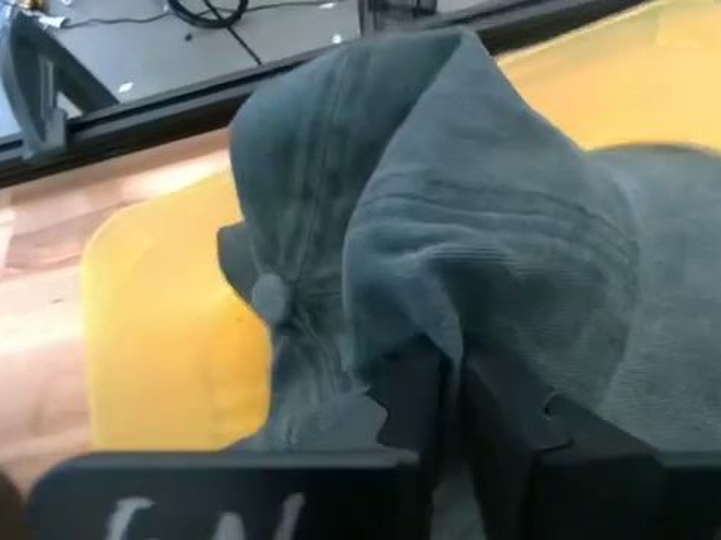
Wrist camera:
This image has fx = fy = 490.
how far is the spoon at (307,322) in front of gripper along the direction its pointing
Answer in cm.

No spoon in this image

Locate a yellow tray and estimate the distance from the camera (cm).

(161,300), 22.5 centimetres

